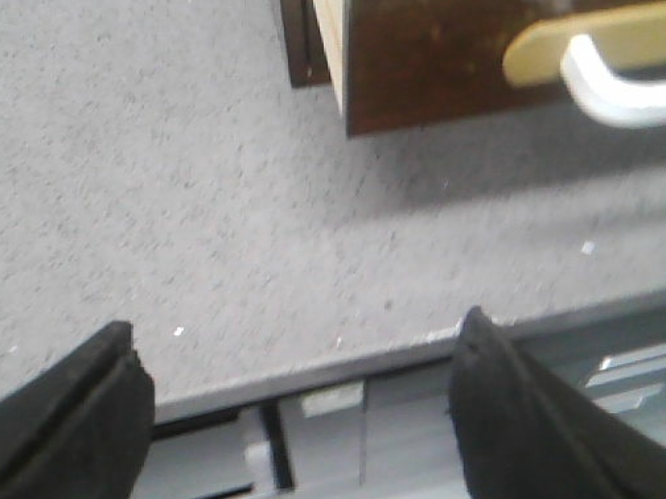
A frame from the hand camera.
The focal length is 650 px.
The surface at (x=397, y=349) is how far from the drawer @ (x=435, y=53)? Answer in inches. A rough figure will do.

7

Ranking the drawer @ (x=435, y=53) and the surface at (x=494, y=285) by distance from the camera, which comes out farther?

surface at (x=494, y=285)

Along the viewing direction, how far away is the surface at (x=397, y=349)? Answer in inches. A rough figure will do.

13

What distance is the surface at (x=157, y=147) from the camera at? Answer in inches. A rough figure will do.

16

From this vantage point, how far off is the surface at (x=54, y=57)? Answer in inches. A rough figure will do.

17

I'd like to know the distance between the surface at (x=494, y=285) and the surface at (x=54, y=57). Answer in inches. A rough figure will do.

13

